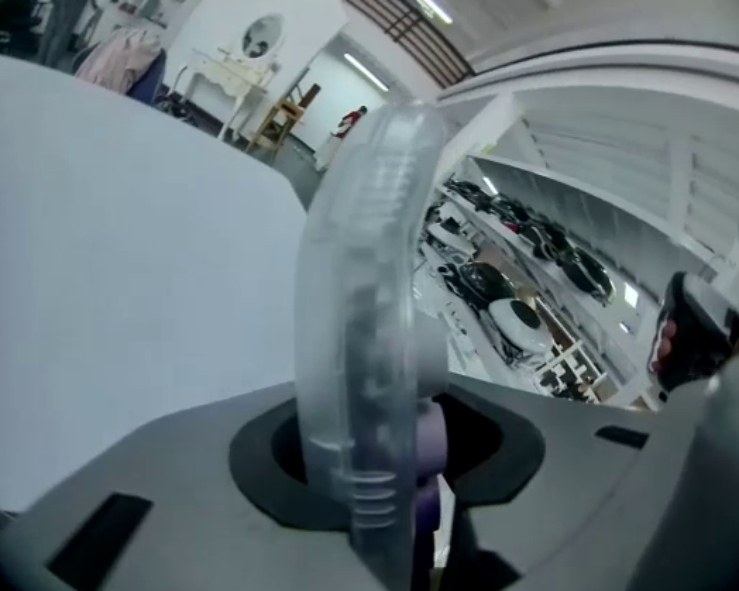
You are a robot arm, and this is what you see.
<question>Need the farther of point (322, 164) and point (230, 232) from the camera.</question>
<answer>point (322, 164)</answer>
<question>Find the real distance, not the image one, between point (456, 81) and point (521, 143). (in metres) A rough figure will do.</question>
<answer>2.4</answer>
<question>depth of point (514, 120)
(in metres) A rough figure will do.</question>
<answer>1.4</answer>
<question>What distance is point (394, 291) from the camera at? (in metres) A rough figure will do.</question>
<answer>0.1</answer>
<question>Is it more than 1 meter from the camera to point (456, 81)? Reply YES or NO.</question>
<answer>YES</answer>
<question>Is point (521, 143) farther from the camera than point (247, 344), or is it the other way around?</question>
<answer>point (521, 143)</answer>
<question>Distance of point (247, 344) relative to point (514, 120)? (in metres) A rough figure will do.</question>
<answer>2.7</answer>
